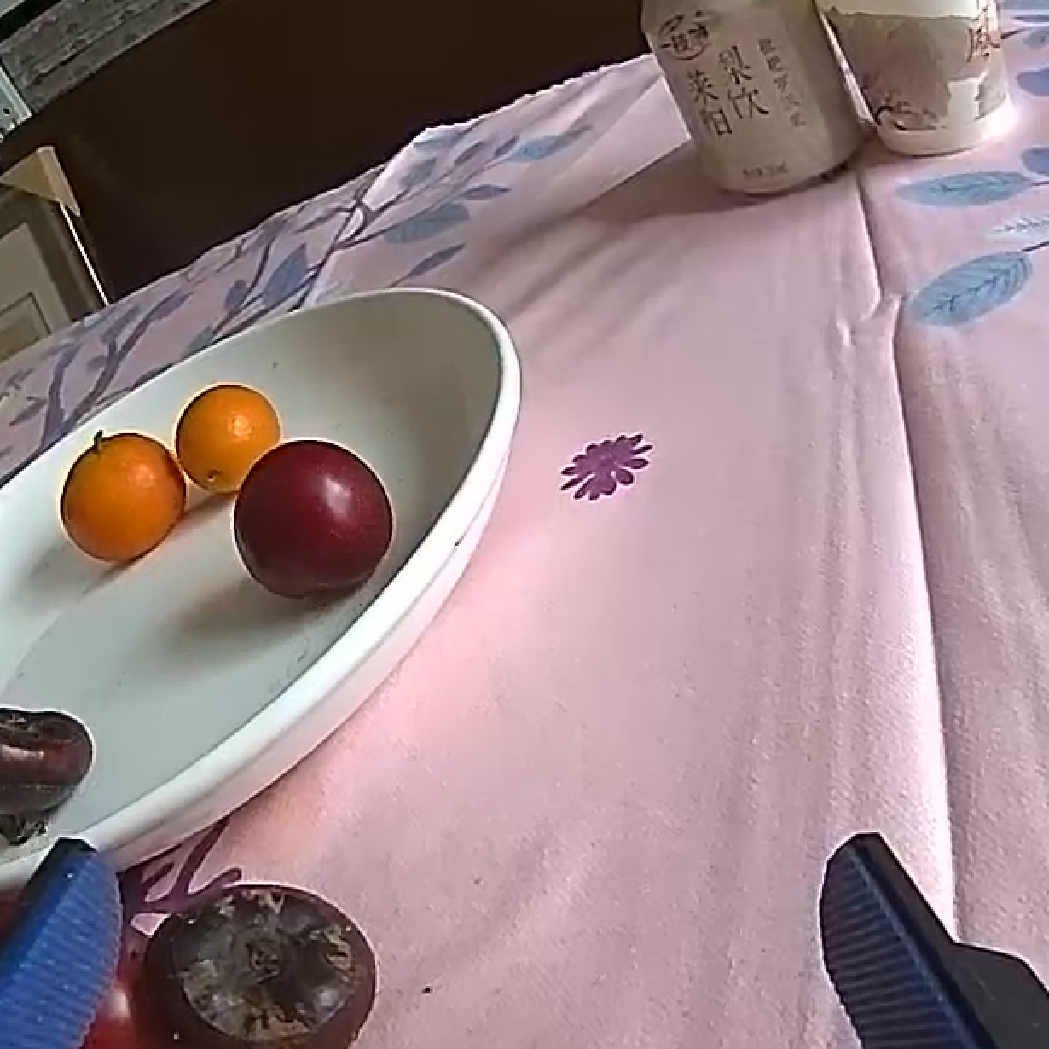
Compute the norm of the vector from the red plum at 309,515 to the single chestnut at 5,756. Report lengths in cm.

approx 9.9 cm

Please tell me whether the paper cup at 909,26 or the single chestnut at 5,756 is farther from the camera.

My answer is the paper cup.

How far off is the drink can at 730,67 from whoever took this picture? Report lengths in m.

Estimated at 0.330 m.

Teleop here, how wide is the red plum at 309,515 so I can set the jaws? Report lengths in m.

I'd estimate 0.042 m.

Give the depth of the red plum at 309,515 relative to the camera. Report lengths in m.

Its depth is about 0.256 m.

